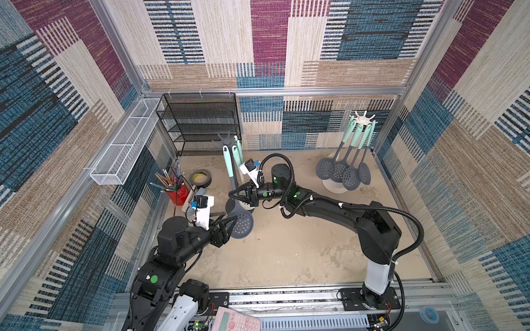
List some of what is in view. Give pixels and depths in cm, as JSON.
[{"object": "grey skimmer", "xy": [364, 172], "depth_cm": 95.5}, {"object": "grey skimmer", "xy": [351, 177], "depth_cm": 93.5}, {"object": "grey skimmer", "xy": [325, 167], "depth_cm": 97.3}, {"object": "grey skimmer", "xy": [340, 166], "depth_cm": 95.7}, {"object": "white wire mesh basket", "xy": [115, 165], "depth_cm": 71.9}, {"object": "black wire mesh shelf", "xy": [195, 122], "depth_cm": 110.2}]
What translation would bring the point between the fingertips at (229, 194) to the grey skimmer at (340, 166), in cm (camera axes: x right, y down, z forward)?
46.5, -10.2, 23.6
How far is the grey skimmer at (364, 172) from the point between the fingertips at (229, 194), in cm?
62.3
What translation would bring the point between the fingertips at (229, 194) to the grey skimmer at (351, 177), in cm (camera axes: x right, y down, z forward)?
50.8, -5.1, 21.4
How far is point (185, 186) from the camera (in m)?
0.99
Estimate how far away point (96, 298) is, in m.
0.69
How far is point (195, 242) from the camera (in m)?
0.54
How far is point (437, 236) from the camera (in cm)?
82.8
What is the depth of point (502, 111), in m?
0.58
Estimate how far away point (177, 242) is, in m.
0.48
